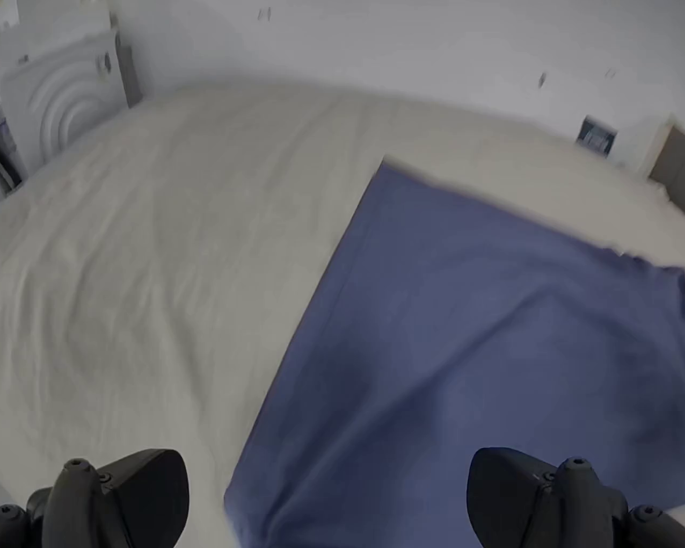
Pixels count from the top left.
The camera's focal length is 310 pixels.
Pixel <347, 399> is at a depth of 8.7 inches.
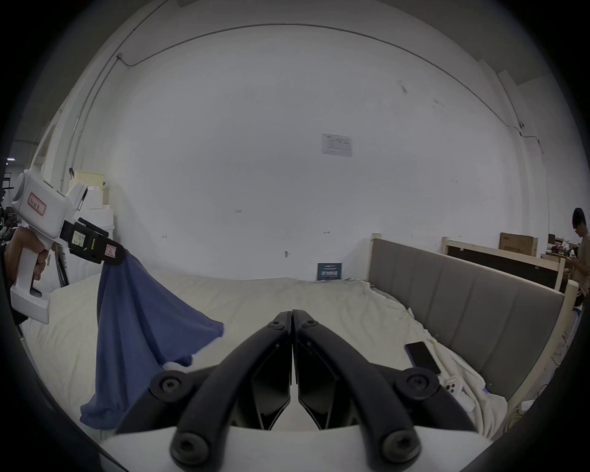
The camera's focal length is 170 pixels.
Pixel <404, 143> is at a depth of 45.4 inches.
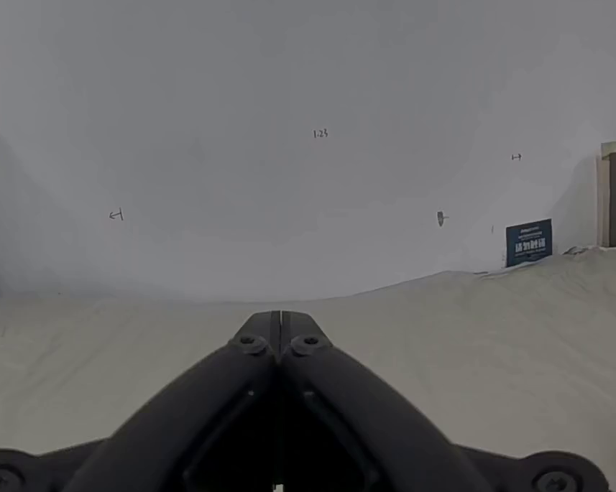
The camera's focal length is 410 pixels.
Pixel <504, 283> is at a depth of 41.8 inches.
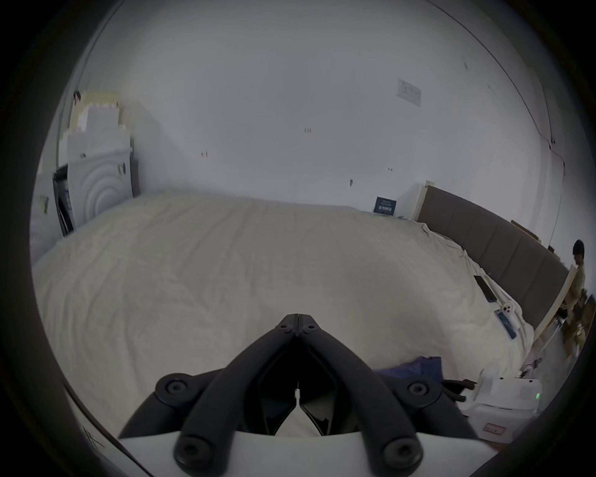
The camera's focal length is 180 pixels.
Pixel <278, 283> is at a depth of 15.7 inches.
